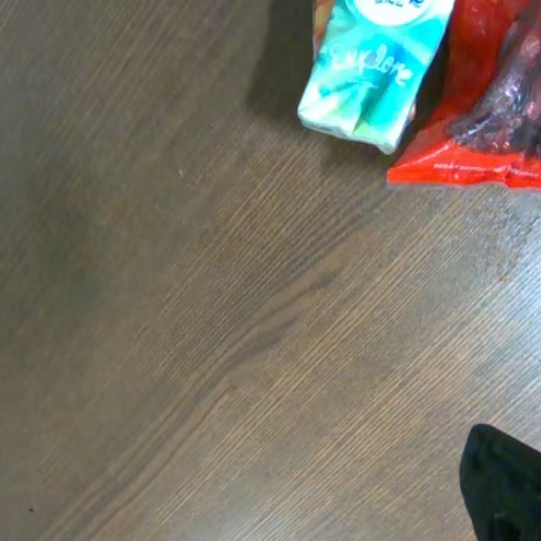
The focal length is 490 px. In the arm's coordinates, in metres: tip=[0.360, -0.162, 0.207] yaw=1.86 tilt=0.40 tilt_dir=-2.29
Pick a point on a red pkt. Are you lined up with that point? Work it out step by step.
Red pkt: at (505, 134)
Spot straight below the gripper: (303, 293)
Gap right in the image ≈ 0.094 m
Gap up in the image ≈ 0.085 m
Image right, in the arm's axes = (cos(yaw), sin(yaw)) = (cos(1.86), sin(1.86)) = (-0.285, 0.958)
Image up, in the arm's axes = (-sin(yaw), cos(yaw)) = (-0.958, -0.285)
Move = gap right * image right + gap up * image up = 0.094 * (-0.285, 0.958) + 0.085 * (-0.958, -0.285) = (-0.108, 0.066) m
New position = tip + move = (0.360, -0.162) + (-0.108, 0.066) = (0.252, -0.096) m
Length of the move = sqrt((-0.108)^2 + 0.066^2) = 0.127 m
Lined up (within 0.02 m)? 0.127 >= 0.02, so no
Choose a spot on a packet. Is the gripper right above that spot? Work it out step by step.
Packet: at (377, 38)
Spot straight below the gripper: (303, 293)
Gap right in the image ≈ 0.036 m
Gap up in the image ≈ 0.133 m
Image right, in the arm's axes = (cos(yaw), sin(yaw)) = (cos(1.86), sin(1.86)) = (-0.285, 0.958)
Image up, in the arm's axes = (-sin(yaw), cos(yaw)) = (-0.958, -0.285)
Move = gap right * image right + gap up * image up = 0.036 * (-0.285, 0.958) + 0.133 * (-0.958, -0.285) = (-0.138, -0.003) m
New position = tip + move = (0.360, -0.162) + (-0.138, -0.003) = (0.222, -0.165) m
Length of the move = sqrt((-0.138)^2 + (-0.003)^2) = 0.138 m
Lined up (within 0.02 m)? 0.138 >= 0.02, so no
